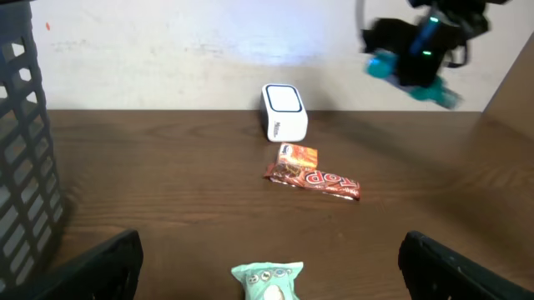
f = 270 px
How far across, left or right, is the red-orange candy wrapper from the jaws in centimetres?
Roughly 8cm right for the red-orange candy wrapper.
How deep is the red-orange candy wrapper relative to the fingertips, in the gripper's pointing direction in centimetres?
34cm or so.
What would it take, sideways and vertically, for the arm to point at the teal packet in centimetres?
Shift 0cm left and 19cm down.
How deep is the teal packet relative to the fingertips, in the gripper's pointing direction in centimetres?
14cm from the fingertips.
